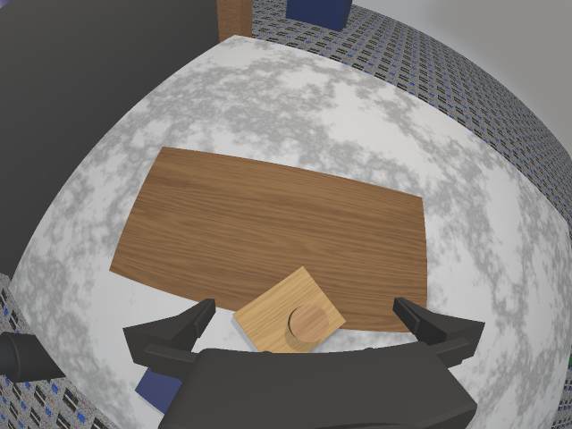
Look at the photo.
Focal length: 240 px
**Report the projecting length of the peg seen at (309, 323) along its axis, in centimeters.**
2.0

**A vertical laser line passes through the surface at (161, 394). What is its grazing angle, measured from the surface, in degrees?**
90

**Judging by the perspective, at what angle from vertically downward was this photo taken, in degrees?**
25

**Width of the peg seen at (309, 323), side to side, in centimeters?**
4.0

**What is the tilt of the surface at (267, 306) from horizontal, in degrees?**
0

